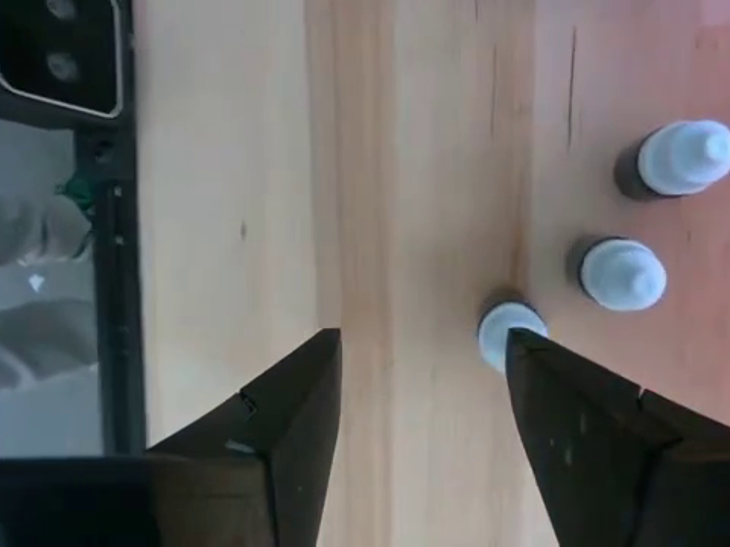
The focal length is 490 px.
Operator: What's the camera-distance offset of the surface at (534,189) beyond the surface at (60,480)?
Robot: ~12 centimetres
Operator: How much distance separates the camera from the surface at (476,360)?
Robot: ~16 centimetres
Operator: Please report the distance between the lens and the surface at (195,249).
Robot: ~18 centimetres
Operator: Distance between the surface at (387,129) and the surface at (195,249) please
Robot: ~8 centimetres
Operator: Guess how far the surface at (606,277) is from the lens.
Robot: ~12 centimetres
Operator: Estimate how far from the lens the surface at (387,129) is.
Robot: ~16 centimetres
